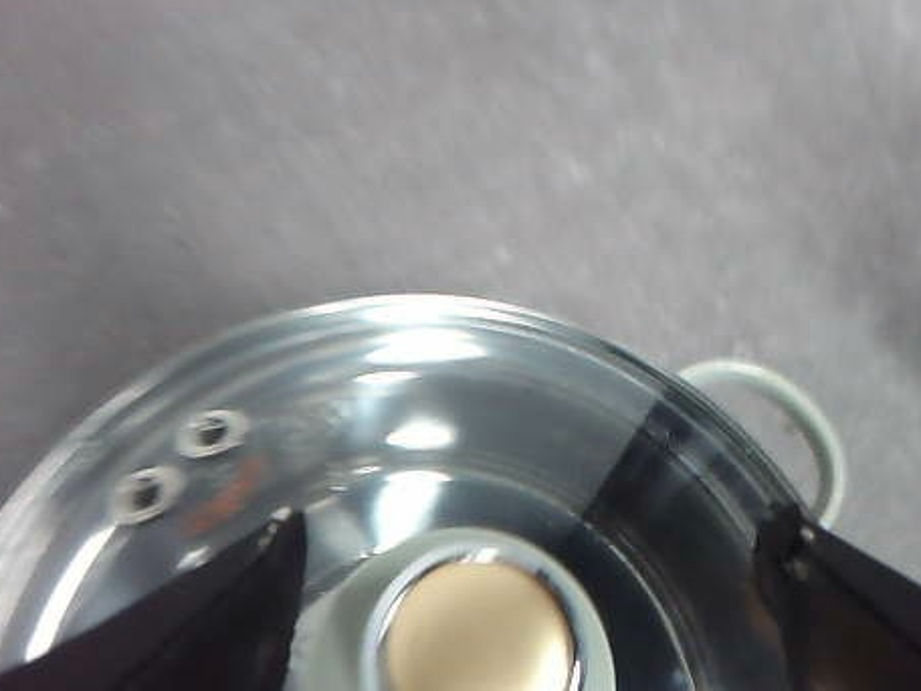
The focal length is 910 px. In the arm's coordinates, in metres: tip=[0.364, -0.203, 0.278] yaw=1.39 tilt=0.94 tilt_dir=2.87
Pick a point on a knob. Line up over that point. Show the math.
Knob: pixel (475, 665)
Spot straight below the gripper: (494, 657)
Gap right in the picture ≈ -0.004 m
Gap up in the picture ≈ -0.002 m
Picture right, in the arm's axes = (cos(yaw), sin(yaw)) = (cos(1.39), sin(1.39)) = (0.180, 0.984)
Picture up, in the arm's axes = (-sin(yaw), cos(yaw)) = (-0.984, 0.180)
Move = gap right × picture right + gap up × picture up = -0.004 × (0.180, 0.984) + (-0.002) × (-0.984, 0.180) = (0.001, -0.004) m
Goal = tip + move = (0.364, -0.203) + (0.001, -0.004) = (0.365, -0.207) m
Length of the move = √(0.001² + (-0.004)²) = 0.004 m
Lined up before moving (within 0.02 m)? 0.004 < 0.02, so yes
